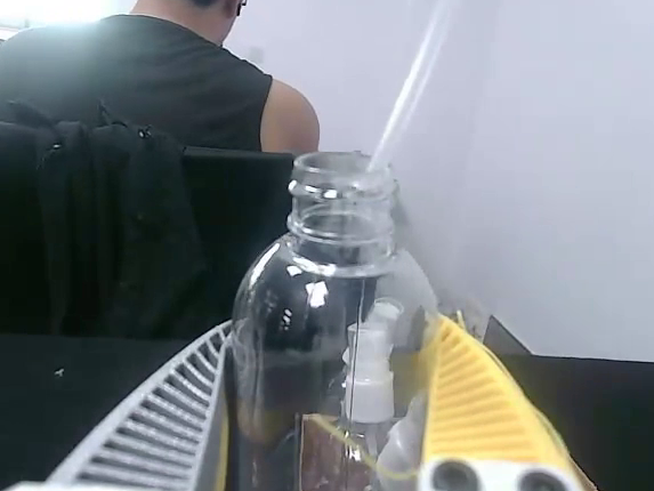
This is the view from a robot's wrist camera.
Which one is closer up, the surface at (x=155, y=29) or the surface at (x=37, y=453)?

the surface at (x=37, y=453)

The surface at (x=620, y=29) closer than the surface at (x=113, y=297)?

no

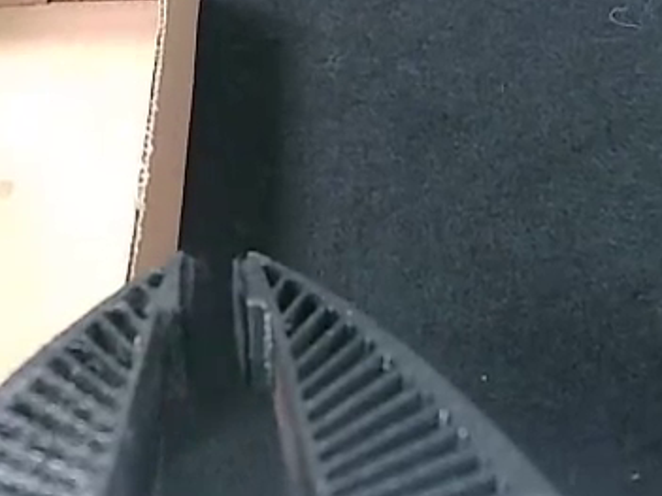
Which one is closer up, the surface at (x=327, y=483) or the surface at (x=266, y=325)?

the surface at (x=327, y=483)

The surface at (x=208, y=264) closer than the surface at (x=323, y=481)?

no

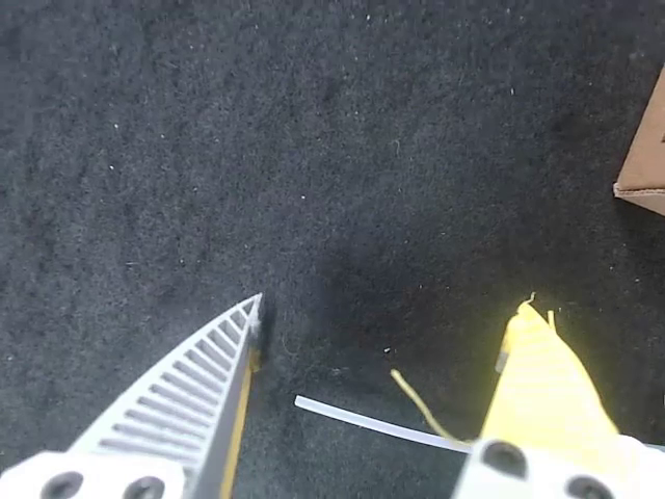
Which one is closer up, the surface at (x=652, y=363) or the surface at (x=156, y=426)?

the surface at (x=156, y=426)

